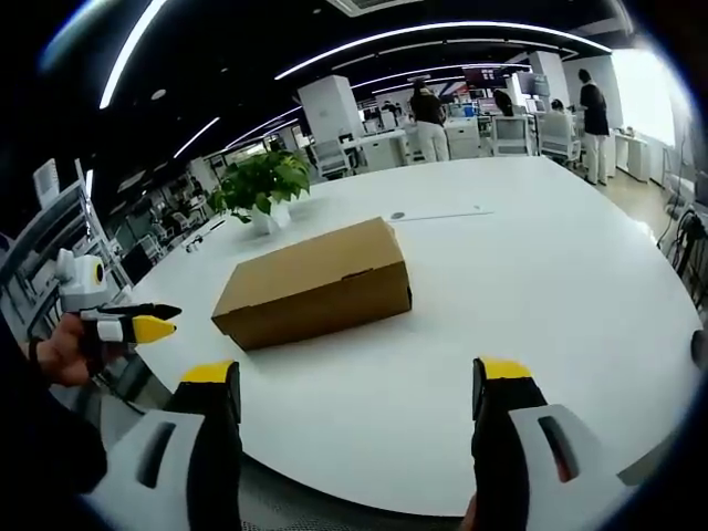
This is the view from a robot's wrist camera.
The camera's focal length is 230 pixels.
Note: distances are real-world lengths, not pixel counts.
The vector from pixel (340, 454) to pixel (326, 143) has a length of 359.4 cm.
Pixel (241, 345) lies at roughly 34.0 cm from the camera.
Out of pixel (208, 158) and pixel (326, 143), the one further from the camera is pixel (208, 158).
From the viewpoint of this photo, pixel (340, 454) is 18.4 cm away.
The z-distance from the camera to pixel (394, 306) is 32.1 cm.
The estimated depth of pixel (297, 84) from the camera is 434.9 cm.
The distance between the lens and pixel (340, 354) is 30.2 cm.
